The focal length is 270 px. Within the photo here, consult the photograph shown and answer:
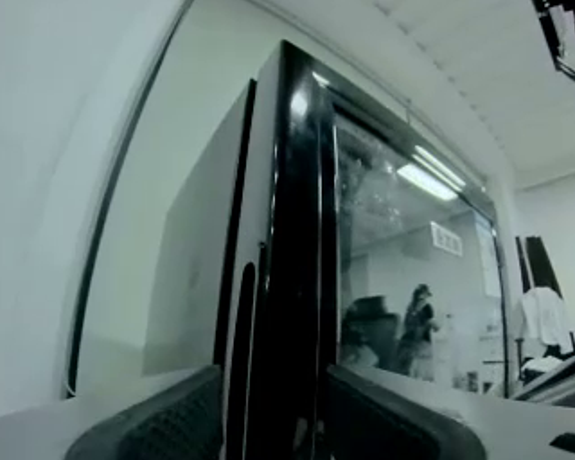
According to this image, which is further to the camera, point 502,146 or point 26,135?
point 502,146

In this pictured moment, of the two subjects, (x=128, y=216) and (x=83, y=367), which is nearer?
(x=83, y=367)

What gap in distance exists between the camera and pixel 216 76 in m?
0.997

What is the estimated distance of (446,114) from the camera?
2.393 metres

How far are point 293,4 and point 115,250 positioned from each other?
171.9 cm

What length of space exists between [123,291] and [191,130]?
584 millimetres

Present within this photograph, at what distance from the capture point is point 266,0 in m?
1.312

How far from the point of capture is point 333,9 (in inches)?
58.54

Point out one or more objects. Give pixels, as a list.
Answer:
- fridge door (297, 281)

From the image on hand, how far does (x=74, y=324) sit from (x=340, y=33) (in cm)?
211.2

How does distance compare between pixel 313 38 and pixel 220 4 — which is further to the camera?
pixel 313 38

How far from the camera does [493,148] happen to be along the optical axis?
298.9 centimetres

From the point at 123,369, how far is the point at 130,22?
1.016 metres

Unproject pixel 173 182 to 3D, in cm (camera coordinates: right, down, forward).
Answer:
(-36.2, -15.4, 81.4)

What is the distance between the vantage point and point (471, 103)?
8.143 ft

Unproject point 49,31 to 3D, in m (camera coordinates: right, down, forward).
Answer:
(-0.647, -0.561, 0.492)

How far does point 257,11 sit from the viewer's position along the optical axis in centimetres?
123.8

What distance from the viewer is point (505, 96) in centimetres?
225.9
